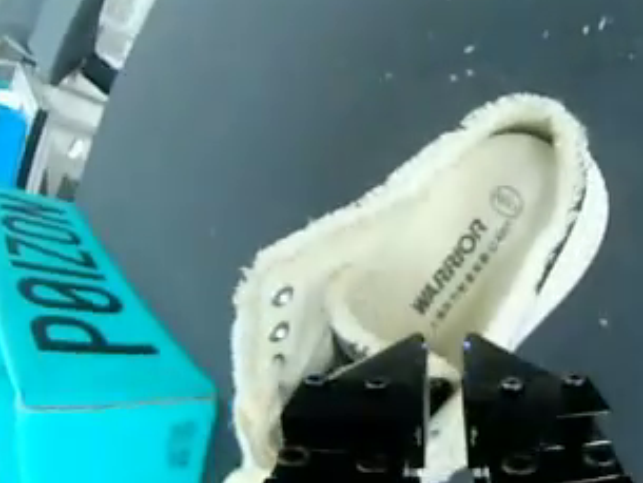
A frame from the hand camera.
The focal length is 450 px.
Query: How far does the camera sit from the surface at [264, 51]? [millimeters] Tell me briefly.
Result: The range from the camera to the surface at [264, 51] is 333 mm.
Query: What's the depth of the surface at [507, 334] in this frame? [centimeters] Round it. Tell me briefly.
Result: Measured from the camera, the surface at [507, 334] is 14 cm away.
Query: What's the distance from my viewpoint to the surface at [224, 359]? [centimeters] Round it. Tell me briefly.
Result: Relative to the camera, the surface at [224, 359] sits at a depth of 32 cm.
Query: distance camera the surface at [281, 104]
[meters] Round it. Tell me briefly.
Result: The surface at [281, 104] lies at roughly 0.31 m from the camera.
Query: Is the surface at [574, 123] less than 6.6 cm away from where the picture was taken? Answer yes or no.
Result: no
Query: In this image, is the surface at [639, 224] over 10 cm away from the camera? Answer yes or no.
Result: yes
